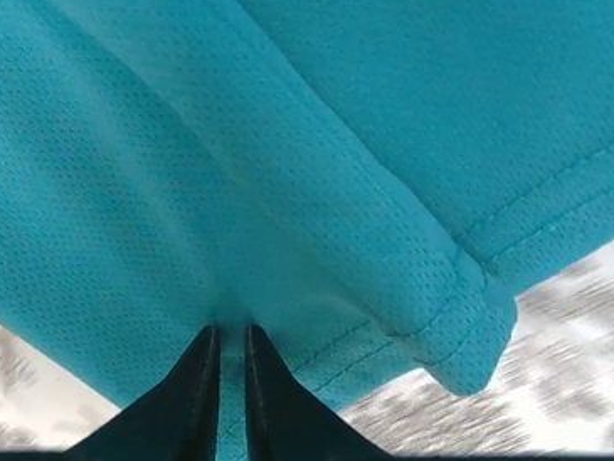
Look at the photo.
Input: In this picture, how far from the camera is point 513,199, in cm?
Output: Approximately 12.7 centimeters
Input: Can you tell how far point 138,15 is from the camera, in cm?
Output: Approximately 10.6 centimeters
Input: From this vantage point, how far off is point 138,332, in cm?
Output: Approximately 14.2 centimeters
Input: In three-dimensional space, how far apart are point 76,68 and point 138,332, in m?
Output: Approximately 0.058 meters
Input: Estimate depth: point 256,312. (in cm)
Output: Approximately 13.9 centimeters
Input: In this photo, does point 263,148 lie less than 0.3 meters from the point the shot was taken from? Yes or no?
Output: Yes
